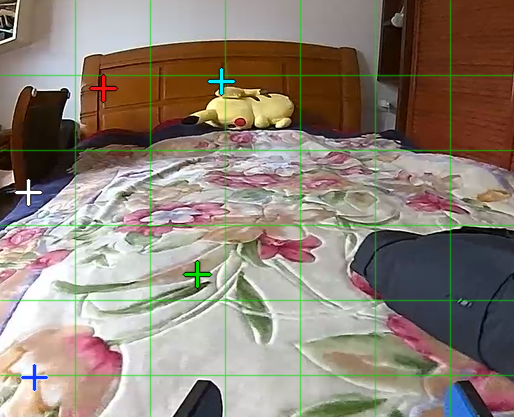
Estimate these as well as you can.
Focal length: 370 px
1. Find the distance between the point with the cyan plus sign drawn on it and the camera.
1.78 meters
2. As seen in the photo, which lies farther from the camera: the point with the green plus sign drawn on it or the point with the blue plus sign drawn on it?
the point with the green plus sign drawn on it
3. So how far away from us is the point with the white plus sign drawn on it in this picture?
1.02 meters
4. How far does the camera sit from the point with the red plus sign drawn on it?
1.68 meters
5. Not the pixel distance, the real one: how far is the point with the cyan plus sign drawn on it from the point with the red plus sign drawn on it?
0.59 meters
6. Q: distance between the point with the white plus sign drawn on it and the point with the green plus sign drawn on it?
0.88 meters
